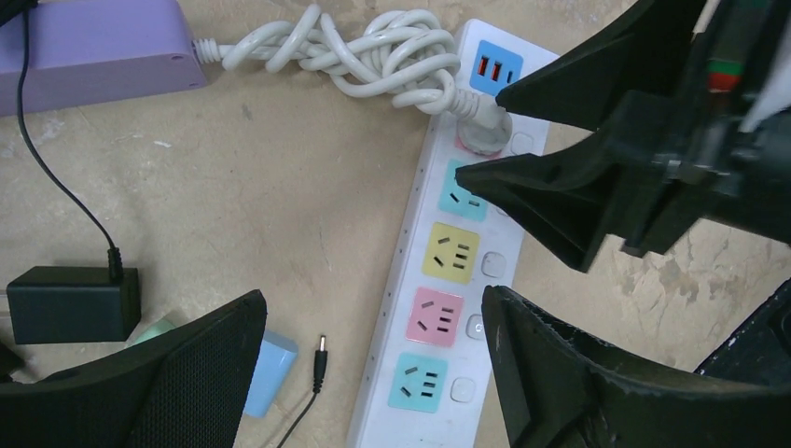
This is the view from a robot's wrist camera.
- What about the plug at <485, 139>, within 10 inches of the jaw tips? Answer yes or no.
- Yes
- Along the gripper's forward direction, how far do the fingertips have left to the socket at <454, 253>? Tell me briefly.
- 3.1 inches forward.
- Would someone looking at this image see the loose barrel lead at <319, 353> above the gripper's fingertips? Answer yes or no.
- No.
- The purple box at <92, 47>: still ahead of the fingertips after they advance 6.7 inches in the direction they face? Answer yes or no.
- No
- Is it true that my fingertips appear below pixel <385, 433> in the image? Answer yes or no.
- No.
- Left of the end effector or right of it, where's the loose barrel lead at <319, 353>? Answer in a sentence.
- I'd say left.
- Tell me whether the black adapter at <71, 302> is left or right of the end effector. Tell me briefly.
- Should be left.
